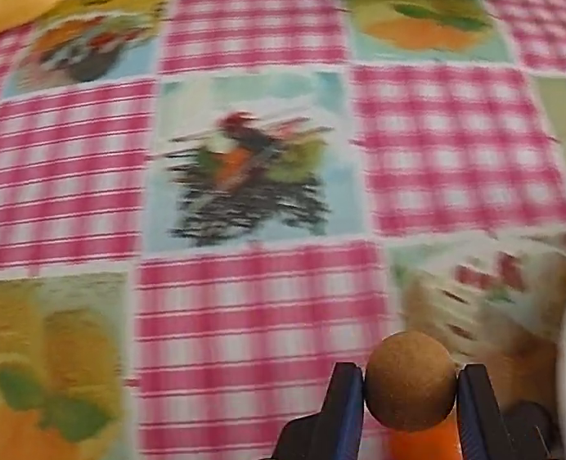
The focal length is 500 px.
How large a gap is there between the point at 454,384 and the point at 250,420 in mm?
128

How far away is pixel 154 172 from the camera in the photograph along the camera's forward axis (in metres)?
0.279

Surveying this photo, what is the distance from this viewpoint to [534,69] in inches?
12.33

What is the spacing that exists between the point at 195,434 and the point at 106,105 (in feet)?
0.672

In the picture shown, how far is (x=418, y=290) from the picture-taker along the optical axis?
0.790 ft

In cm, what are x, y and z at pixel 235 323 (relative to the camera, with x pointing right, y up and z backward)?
(-2.4, -4.4, -23.6)

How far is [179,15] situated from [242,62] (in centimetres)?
7.7

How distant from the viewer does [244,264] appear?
0.250 meters

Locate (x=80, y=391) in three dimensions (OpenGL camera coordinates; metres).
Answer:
(-0.102, -0.075, -0.222)

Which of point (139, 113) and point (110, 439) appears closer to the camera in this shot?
point (110, 439)

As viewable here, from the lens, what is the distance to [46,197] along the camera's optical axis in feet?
0.900

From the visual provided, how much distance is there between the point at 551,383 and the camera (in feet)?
0.702

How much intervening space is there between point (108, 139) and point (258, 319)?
0.480 feet

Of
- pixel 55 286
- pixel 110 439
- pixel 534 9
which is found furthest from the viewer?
pixel 534 9

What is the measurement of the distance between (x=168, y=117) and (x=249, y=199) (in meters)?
0.079

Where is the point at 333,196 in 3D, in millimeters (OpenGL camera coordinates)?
(27, 18, -268)

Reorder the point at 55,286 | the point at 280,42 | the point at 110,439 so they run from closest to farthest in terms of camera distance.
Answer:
the point at 110,439 → the point at 55,286 → the point at 280,42

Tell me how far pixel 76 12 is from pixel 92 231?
0.211 meters

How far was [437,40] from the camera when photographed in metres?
0.323

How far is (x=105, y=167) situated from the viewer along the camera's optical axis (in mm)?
282

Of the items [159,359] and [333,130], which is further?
[333,130]

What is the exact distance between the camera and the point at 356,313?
23.7 centimetres
